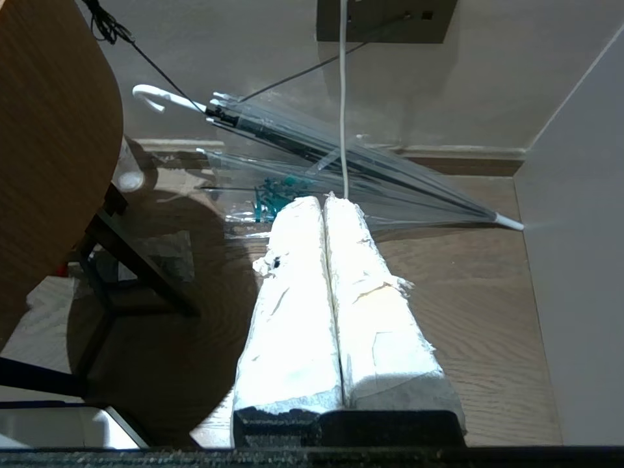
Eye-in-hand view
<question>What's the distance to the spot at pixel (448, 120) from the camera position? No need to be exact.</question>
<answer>I'd estimate 0.78 m.</answer>
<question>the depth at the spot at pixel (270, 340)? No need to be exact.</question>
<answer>Maybe 0.08 m.</answer>
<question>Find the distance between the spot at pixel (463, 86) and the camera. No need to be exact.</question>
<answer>0.70 m.</answer>
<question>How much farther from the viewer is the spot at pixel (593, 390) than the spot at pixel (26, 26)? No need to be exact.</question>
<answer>I'd say 0.38 m.</answer>
